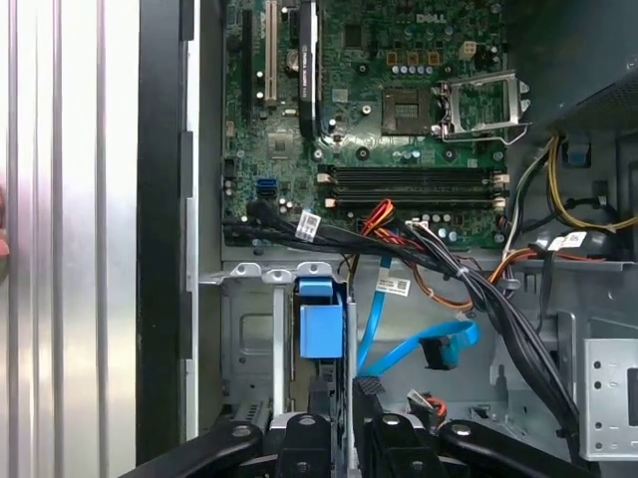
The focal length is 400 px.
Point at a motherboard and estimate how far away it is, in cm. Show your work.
Location: (337, 84)
Edge pixels: (225, 119), (484, 125)
Span in pixels = sqrt((484 - 225)^2 + (125 - 119)^2) = 259 px
Actual span: about 21.9 cm
Distance from the camera = focal length * actual span / span in pixels = 400 * 21.9 / 259 = 33.8 cm
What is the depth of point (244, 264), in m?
0.197
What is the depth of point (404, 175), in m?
0.335
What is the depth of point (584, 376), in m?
0.196
